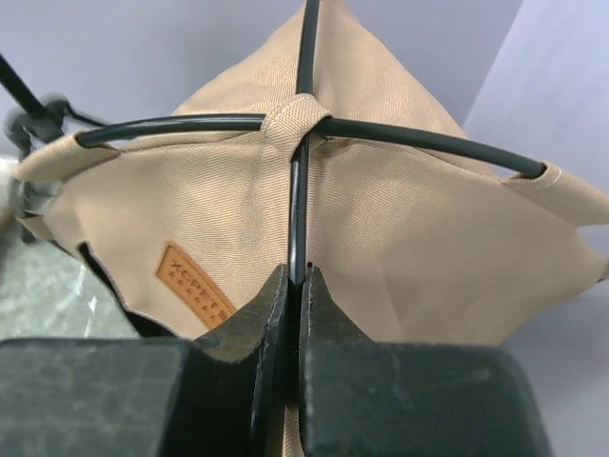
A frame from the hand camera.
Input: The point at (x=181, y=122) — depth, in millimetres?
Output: 133 mm
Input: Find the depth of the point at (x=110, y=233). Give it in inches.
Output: 7.8 in
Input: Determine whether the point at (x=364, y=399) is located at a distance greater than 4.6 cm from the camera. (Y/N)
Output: N
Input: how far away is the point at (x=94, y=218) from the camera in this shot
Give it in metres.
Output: 0.197 m
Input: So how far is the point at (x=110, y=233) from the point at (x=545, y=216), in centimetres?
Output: 21.9 cm
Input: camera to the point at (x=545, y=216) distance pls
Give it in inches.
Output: 6.9 in
